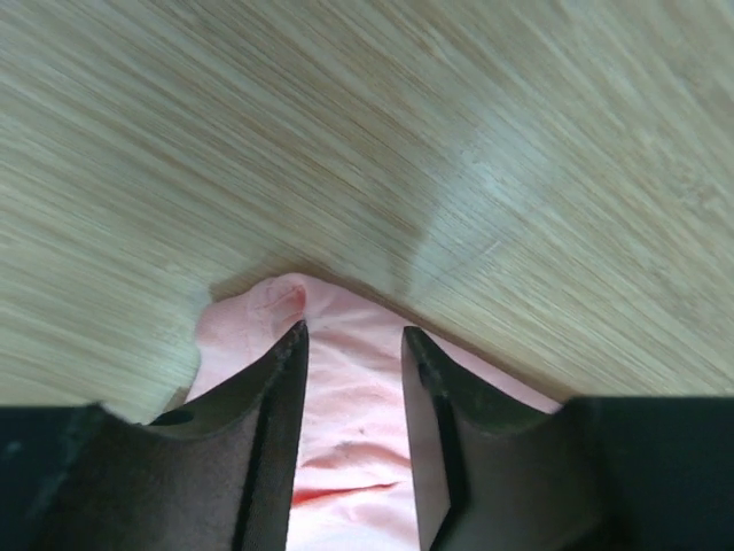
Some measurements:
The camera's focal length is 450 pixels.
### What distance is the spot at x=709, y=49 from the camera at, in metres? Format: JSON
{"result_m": 0.11}

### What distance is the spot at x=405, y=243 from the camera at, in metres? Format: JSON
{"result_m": 0.14}

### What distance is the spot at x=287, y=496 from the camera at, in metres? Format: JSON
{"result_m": 0.10}

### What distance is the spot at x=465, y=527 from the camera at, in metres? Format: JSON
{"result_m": 0.07}

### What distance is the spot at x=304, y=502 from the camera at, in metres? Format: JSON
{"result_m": 0.23}

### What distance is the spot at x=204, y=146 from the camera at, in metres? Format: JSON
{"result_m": 0.12}

